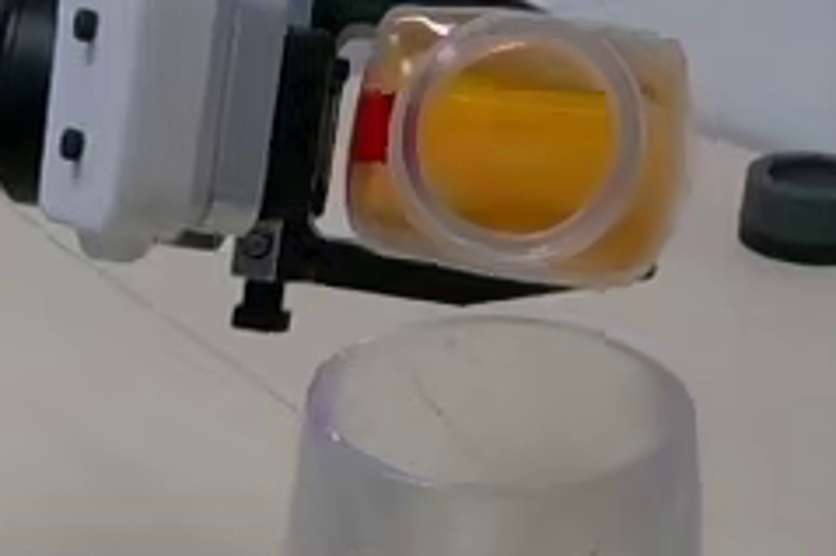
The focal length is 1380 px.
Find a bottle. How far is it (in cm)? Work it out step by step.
Position in the image: (515, 138)
Edge pixels: (353, 112), (683, 176)
Size in pixels = √((683 − 353)² + (176 − 112)²) = 336 px
True size ≈ 5.8 cm
Distance from the camera = focal length × true size ÷ size in pixels = 1380 × 5.8 ÷ 336 = 23.8 cm
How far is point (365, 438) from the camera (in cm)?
21.8
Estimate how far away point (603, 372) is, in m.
0.217
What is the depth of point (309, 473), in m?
0.217
